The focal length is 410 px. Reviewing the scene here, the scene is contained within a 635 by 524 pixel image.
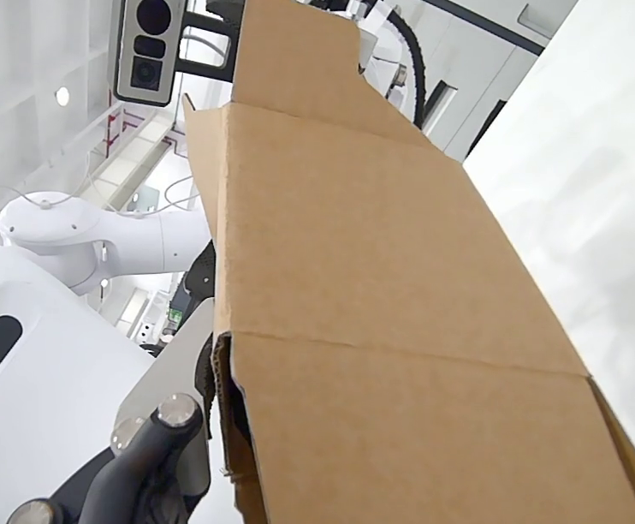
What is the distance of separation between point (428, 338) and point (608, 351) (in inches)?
12.54

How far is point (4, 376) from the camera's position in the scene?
28.0cm

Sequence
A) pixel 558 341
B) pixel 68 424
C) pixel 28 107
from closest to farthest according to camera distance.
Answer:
pixel 558 341
pixel 68 424
pixel 28 107

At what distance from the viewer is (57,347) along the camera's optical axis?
0.33 metres

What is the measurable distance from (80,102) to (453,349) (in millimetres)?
6593

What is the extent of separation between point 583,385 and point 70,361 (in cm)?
36.4

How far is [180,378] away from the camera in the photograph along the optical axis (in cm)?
9.5

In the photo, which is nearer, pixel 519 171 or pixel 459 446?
pixel 459 446

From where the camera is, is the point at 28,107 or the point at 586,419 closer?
the point at 586,419

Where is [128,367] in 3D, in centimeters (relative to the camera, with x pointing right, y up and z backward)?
(-18.4, -10.2, -36.5)

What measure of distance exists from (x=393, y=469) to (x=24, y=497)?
318mm

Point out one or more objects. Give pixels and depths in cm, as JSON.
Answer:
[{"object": "carton", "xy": [399, 386], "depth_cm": 8.4}]

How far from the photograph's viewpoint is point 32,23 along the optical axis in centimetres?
415.8

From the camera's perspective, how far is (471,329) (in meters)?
0.10

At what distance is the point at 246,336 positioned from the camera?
0.261ft

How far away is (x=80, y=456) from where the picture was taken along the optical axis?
0.942 ft

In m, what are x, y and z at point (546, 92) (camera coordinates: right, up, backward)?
(0.279, 0.207, -0.560)

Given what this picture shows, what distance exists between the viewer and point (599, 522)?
0.262 feet
